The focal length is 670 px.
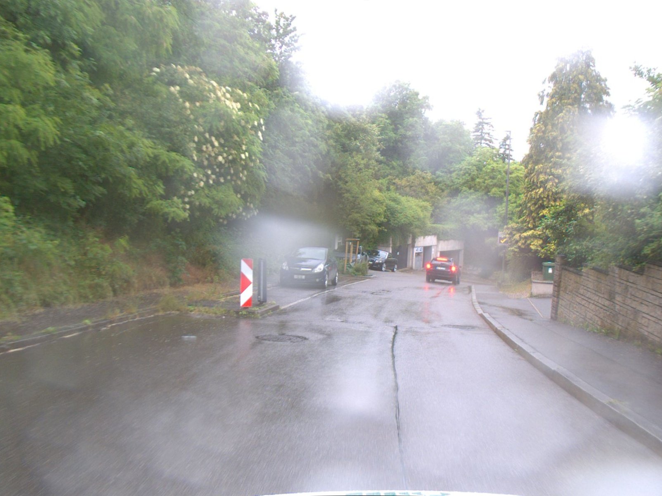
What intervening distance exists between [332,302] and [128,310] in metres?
4.28

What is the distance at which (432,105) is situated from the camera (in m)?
76.5

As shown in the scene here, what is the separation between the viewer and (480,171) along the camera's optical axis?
7044 cm

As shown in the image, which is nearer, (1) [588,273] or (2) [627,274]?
(2) [627,274]

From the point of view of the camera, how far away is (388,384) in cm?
764

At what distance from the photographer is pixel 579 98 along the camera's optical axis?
32.3 meters

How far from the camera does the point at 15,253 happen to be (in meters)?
11.6

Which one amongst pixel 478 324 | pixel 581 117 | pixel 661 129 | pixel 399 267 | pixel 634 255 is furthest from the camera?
pixel 399 267

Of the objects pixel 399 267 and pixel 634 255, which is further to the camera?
pixel 399 267

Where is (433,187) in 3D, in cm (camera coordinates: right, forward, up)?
(1025, 6614, 576)

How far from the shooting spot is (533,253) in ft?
106

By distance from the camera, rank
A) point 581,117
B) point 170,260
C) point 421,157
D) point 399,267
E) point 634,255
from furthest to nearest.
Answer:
point 421,157
point 399,267
point 581,117
point 170,260
point 634,255

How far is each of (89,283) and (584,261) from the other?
1058cm

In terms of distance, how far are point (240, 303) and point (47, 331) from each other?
15.9 ft

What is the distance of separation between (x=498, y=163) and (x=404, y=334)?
61.3m

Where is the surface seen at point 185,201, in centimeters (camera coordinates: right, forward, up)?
(-394, 1836, 120)

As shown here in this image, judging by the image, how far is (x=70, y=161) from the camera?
13892 millimetres

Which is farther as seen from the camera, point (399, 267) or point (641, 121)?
point (399, 267)

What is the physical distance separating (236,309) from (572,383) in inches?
331

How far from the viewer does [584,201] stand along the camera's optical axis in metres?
14.8

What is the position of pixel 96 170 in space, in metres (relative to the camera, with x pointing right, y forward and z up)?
(-4.87, 14.17, 1.54)

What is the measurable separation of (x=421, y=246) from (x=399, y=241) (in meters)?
5.53

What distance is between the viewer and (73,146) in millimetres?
13422
